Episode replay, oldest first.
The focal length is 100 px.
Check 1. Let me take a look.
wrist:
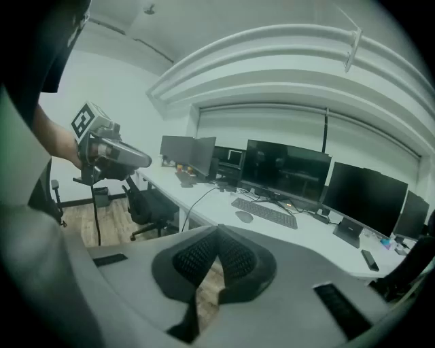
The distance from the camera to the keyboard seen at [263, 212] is 585 mm.
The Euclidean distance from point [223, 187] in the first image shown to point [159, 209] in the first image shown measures 650 mm.
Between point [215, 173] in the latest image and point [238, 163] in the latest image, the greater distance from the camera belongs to point [238, 163] in the latest image.
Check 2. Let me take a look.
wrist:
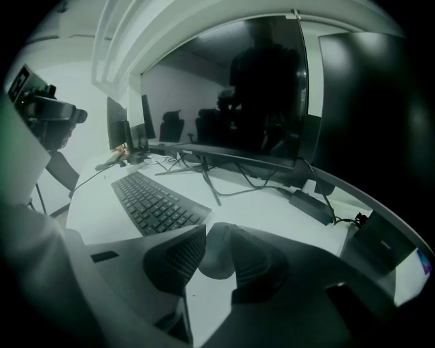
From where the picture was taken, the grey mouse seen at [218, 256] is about 138 mm away.
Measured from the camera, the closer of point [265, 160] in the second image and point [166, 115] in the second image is point [265, 160] in the second image.
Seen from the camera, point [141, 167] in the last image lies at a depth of 491 mm.
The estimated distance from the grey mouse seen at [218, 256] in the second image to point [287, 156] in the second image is 231 mm.
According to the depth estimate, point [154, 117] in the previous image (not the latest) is 1696 mm from the camera.
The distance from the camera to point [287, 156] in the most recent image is 193 mm.
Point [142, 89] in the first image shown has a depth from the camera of 1335 mm.
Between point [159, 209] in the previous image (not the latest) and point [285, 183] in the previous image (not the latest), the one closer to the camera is point [285, 183] in the previous image (not the latest).
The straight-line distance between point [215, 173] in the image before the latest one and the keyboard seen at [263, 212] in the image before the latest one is 693 mm.
